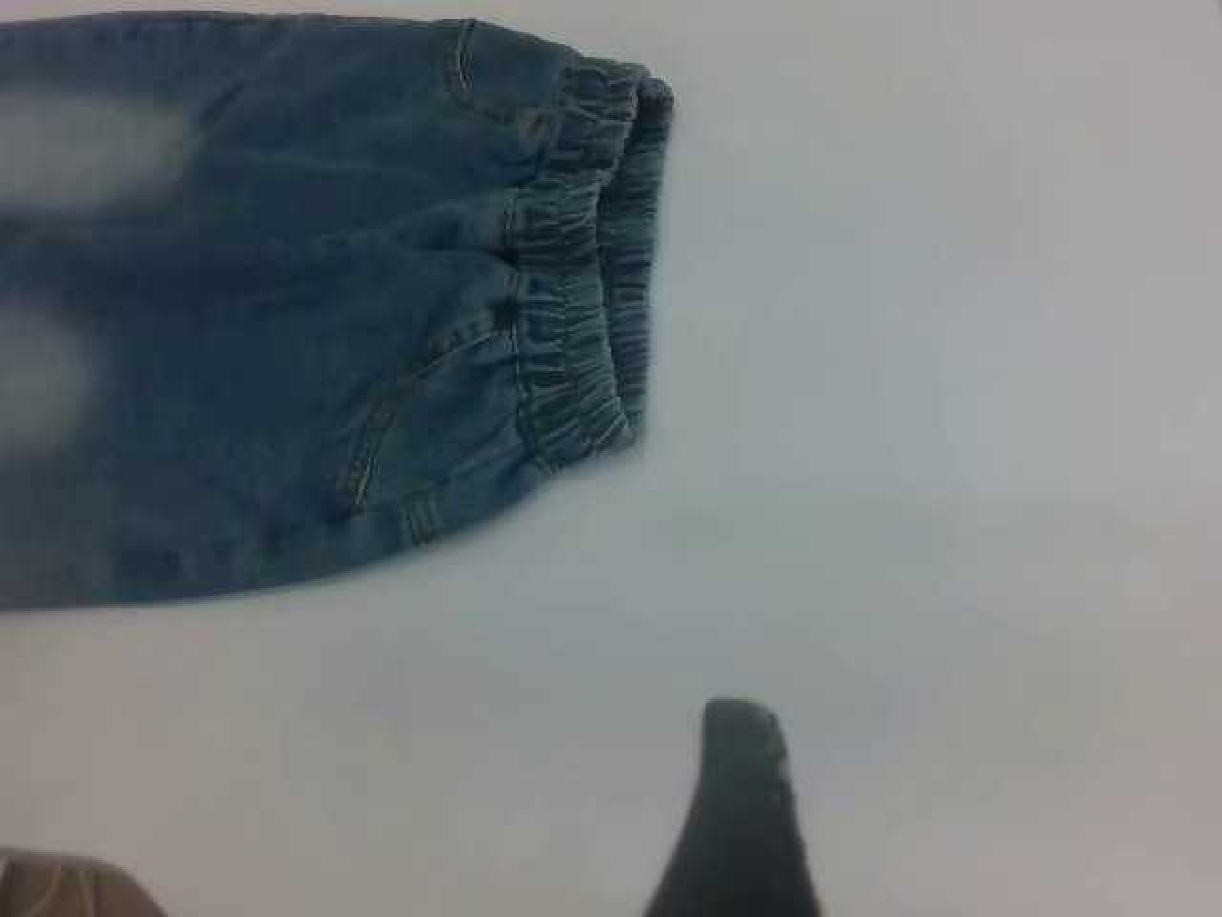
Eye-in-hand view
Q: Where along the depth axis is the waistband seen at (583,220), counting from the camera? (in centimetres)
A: Roughly 53.2 cm.
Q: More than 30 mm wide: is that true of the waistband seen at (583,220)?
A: Yes.
